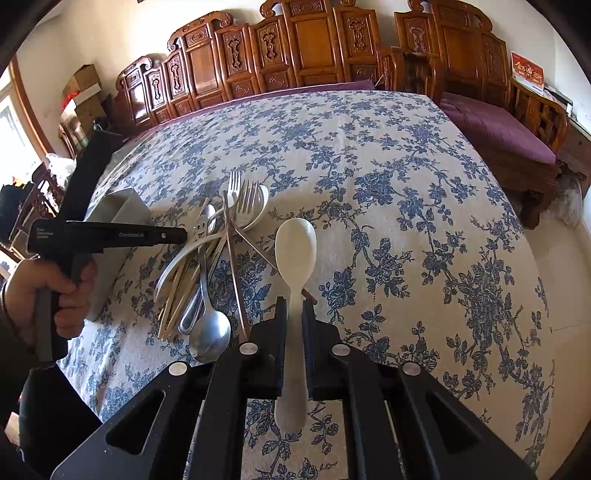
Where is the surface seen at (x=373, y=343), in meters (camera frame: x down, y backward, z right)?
(0.070, -0.151, 0.059)

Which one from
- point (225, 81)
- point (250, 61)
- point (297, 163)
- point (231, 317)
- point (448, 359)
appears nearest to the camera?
point (448, 359)

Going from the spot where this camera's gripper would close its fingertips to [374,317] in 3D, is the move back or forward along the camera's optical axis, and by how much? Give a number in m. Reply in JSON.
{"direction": "forward", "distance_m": 0.034}

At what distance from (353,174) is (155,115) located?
1.807m

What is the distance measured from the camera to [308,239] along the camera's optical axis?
0.164 m

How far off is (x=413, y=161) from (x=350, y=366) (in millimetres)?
300

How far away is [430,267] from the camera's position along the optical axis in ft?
0.577

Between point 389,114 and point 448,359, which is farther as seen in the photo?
point 389,114

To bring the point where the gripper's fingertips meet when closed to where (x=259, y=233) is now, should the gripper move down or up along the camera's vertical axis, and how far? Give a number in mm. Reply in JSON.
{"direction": "up", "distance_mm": 53}

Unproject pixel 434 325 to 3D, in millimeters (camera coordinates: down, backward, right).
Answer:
(60, -147, 110)

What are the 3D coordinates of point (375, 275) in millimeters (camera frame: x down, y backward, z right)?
(22, -185, 69)

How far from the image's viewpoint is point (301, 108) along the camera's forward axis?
1.511ft

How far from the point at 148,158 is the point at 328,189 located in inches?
21.59

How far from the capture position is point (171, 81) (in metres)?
1.103

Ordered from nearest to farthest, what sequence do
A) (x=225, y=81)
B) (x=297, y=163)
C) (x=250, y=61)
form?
(x=297, y=163) < (x=250, y=61) < (x=225, y=81)

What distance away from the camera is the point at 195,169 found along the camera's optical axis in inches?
14.66

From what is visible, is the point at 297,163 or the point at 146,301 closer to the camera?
the point at 146,301

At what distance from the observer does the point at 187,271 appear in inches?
8.97

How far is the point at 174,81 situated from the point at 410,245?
5.775ft

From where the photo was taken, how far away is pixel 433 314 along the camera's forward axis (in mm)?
152

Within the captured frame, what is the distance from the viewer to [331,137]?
0.343 metres

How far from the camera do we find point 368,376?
6.3 cm

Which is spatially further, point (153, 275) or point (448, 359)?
point (153, 275)

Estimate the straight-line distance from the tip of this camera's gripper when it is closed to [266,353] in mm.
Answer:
51

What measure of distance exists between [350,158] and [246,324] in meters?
0.250

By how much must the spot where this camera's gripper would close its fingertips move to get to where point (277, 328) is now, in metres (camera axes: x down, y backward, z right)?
(-0.002, 0.035, -0.008)

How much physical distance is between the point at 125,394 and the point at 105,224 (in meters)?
0.170
